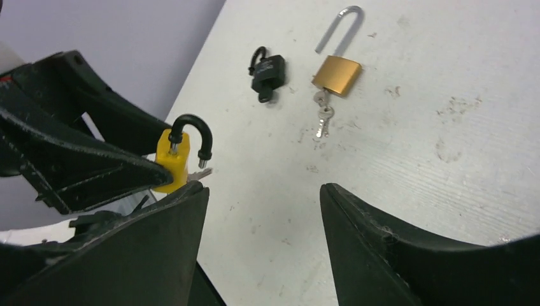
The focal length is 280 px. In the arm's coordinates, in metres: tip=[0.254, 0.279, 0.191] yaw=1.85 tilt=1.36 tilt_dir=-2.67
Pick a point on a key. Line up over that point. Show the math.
Key: at (325, 111)
Going straight down, the gripper lands at: (386, 228)
Gap right in the picture ~ -0.053 m
Gap up in the picture ~ 0.159 m
Picture right, in the arm's axes = (cos(yaw), sin(yaw)) = (cos(1.85), sin(1.85)) = (-0.276, 0.961)
Picture up, in the arm's axes = (-sin(yaw), cos(yaw)) = (-0.961, -0.276)
Move = gap right * picture right + gap up * picture up = -0.053 * (-0.276, 0.961) + 0.159 * (-0.961, -0.276) = (-0.138, -0.095) m
Goal = tip + move = (0.254, 0.279) + (-0.138, -0.095) = (0.116, 0.184) m
Distance to move = sqrt((-0.138)**2 + (-0.095)**2) = 0.168 m
Already lined up (within 0.02 m)? 0.168 >= 0.02, so no
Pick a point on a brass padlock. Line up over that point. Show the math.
Brass padlock: at (338, 73)
Going straight down, the gripper lands at: (386, 228)
Gap right in the picture ~ -0.023 m
Gap up in the picture ~ 0.200 m
Picture right, in the arm's axes = (cos(yaw), sin(yaw)) = (cos(1.85), sin(1.85)) = (-0.276, 0.961)
Picture up, in the arm's axes = (-sin(yaw), cos(yaw)) = (-0.961, -0.276)
Move = gap right * picture right + gap up * picture up = -0.023 * (-0.276, 0.961) + 0.200 * (-0.961, -0.276) = (-0.186, -0.077) m
Goal = tip + move = (0.254, 0.279) + (-0.186, -0.077) = (0.068, 0.202) m
Distance to move = sqrt((-0.186)**2 + (-0.077)**2) = 0.201 m
Already lined up (within 0.02 m)? 0.201 >= 0.02, so no
